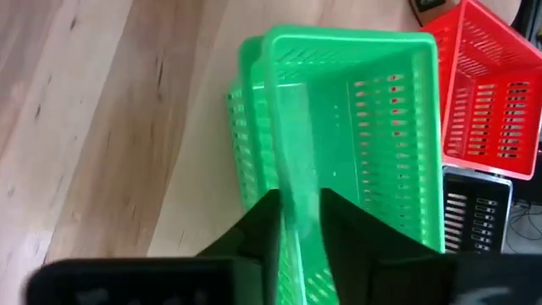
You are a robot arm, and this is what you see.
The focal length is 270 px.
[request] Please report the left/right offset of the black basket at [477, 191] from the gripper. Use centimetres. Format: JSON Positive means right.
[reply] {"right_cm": 18.4}
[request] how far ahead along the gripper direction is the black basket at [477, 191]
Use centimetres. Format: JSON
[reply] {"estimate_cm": 13.6}
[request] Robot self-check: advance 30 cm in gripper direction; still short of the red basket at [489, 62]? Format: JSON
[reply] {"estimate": false}
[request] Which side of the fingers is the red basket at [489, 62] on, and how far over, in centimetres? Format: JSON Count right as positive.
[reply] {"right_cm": 18.9}
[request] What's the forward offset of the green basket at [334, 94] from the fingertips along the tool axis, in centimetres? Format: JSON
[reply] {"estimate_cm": 8.1}
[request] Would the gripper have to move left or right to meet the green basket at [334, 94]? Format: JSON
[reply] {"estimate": "right"}
